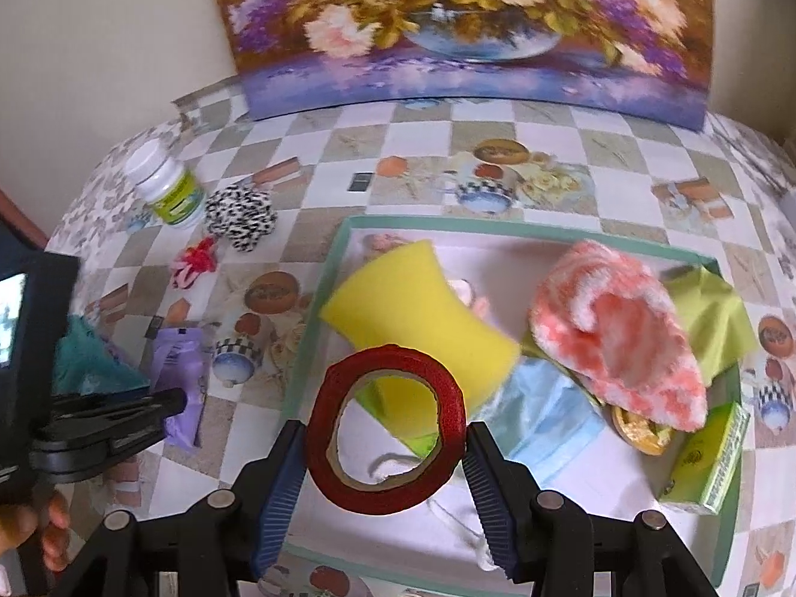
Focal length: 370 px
the red tape roll seen at <409, 489> est. width - 2 inches
3D dist the pink fuzzy cloth seen at <602, 316> to the red tape roll seen at <409, 489> - 5 inches
the pink fuzzy cloth seen at <602, 316>-the red tape roll seen at <409, 489> closer to camera - the red tape roll
